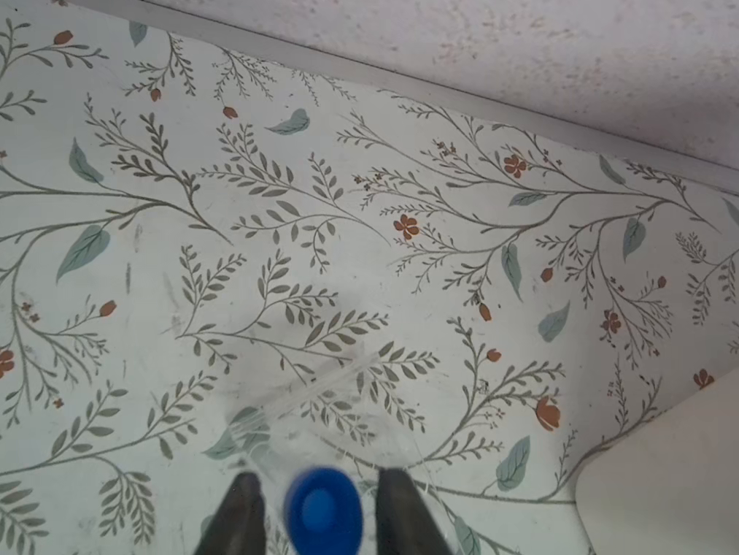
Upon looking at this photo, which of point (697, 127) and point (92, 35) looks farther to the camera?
point (697, 127)

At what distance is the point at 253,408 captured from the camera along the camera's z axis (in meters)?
0.252

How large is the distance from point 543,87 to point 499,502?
259 mm

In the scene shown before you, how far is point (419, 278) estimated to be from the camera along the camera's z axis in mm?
296

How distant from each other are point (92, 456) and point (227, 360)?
0.233ft

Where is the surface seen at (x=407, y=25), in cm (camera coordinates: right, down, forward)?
(2.4, -15.6, 31.1)

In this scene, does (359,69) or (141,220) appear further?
(359,69)

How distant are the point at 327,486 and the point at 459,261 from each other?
0.221 metres

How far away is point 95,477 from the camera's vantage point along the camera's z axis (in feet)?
0.737

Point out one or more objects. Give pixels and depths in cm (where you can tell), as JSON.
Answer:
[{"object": "blue-capped clear tube", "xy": [324, 518]}, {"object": "worktop", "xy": [47, 255], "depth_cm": 23.5}]

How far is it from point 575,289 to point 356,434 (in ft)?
0.546

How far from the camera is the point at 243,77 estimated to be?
28.9cm

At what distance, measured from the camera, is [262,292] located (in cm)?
26.5

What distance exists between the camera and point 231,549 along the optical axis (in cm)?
7.5

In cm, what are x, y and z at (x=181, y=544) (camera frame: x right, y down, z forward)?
(-8.7, 11.2, 23.0)

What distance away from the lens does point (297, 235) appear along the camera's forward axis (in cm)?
27.8

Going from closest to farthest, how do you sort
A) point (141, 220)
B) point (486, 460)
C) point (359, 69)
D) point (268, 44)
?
point (141, 220) < point (486, 460) < point (268, 44) < point (359, 69)

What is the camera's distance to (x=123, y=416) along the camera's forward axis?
0.233 metres
